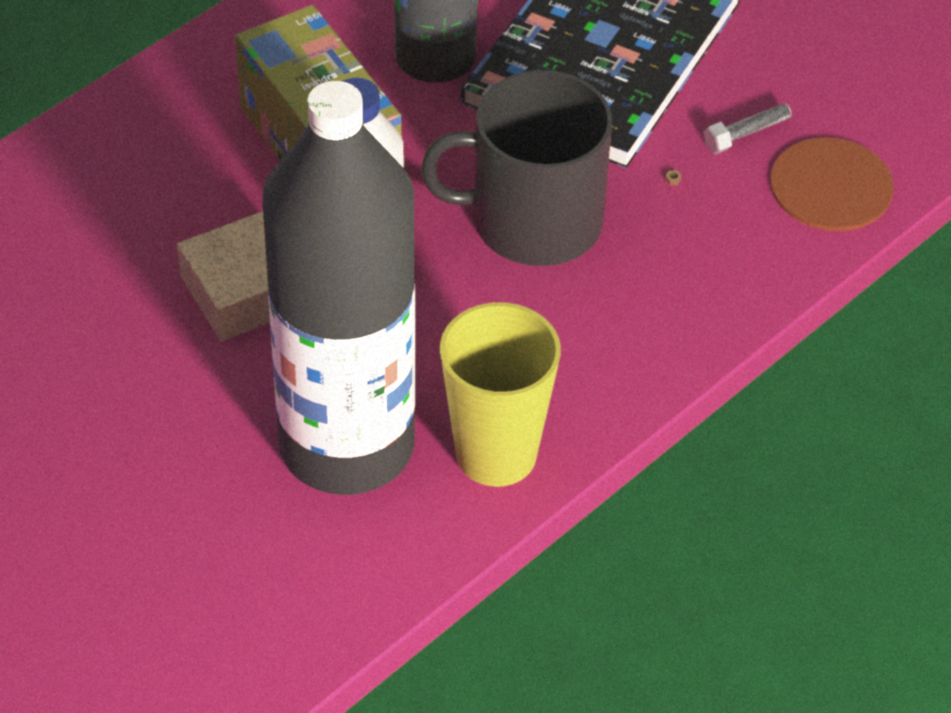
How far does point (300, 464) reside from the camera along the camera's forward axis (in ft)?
5.406

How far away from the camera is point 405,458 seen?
1663 millimetres

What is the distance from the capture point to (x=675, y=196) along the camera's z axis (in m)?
1.824

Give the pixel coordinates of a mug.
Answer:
[530,194]

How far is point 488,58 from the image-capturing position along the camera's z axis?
6.183 feet

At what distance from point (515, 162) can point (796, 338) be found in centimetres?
23.3

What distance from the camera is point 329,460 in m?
1.629

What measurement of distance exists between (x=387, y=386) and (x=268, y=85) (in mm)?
305

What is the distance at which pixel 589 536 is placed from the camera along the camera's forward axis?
2.598 metres

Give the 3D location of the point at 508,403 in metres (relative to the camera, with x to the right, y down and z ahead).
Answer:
(0.020, 0.029, 1.580)

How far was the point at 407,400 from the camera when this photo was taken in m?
1.621

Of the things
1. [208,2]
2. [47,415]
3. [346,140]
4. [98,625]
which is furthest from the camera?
[208,2]

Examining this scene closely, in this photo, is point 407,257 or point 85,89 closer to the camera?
point 407,257

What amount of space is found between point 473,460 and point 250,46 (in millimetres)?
360

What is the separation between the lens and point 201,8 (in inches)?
120.81

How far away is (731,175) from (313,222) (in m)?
0.460

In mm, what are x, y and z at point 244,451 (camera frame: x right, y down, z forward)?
(-149, 61, 1676)

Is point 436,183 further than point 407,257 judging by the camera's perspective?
Yes

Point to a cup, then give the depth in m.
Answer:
(499, 364), 1.652 m
